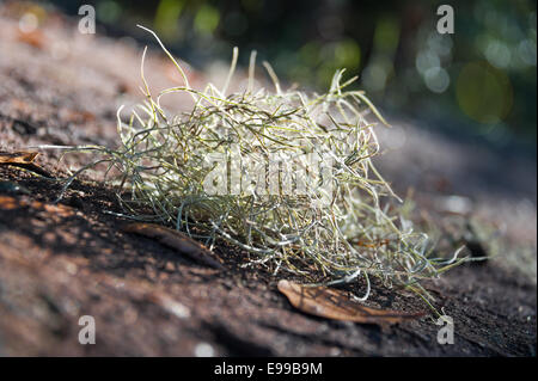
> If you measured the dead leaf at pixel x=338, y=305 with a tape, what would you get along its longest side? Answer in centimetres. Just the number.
5.8
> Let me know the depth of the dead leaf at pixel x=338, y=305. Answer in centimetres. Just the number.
26.8
